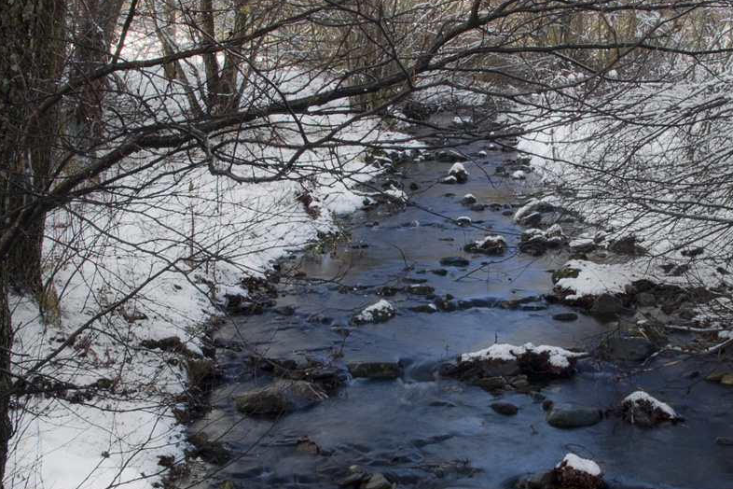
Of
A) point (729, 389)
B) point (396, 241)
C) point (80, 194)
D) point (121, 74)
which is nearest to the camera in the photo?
point (80, 194)

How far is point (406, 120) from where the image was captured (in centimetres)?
238

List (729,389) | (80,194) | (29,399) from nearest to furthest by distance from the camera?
(80,194) → (29,399) → (729,389)

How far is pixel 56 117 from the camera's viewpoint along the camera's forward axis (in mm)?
3188

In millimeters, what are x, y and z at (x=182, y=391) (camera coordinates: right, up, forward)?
(-1488, -1206, 7253)

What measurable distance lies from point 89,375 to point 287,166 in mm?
5502

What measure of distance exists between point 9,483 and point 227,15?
340 centimetres

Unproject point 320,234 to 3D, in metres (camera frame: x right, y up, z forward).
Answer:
(-0.65, 0.13, 12.84)

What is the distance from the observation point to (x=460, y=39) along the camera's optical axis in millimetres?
3002

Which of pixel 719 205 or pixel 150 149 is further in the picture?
pixel 719 205

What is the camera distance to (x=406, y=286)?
1072 centimetres

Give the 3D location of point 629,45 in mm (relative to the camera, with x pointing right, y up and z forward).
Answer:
(716, 539, 2340)

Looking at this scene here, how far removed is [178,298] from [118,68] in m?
7.01

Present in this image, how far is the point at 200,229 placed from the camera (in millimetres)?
6262

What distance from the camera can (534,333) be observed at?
9.19 m

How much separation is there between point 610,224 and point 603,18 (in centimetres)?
639

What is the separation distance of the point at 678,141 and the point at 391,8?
511cm

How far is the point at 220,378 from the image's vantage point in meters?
8.01

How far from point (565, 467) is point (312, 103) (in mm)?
4379

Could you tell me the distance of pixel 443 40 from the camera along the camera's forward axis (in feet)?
8.05

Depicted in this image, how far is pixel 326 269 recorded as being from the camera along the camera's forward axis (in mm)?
11691

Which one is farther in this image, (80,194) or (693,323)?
(693,323)
